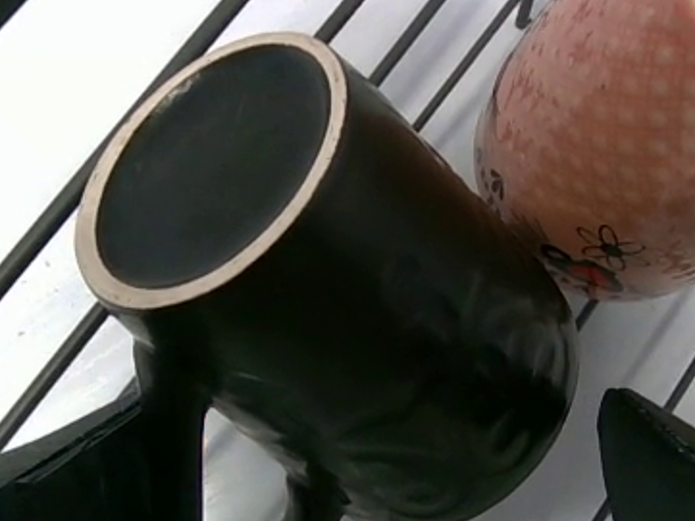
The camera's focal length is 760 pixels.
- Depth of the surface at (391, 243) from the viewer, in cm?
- Along the camera's viewing axis, the surface at (391, 243) is 10.7 centimeters out.
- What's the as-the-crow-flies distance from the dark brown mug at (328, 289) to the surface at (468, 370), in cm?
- The dark brown mug at (328, 289) and the surface at (468, 370) sit about 3.2 centimeters from each other.
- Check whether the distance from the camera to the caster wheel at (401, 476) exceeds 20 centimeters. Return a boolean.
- I'd need a view that shows the caster wheel, and this one doesn't.
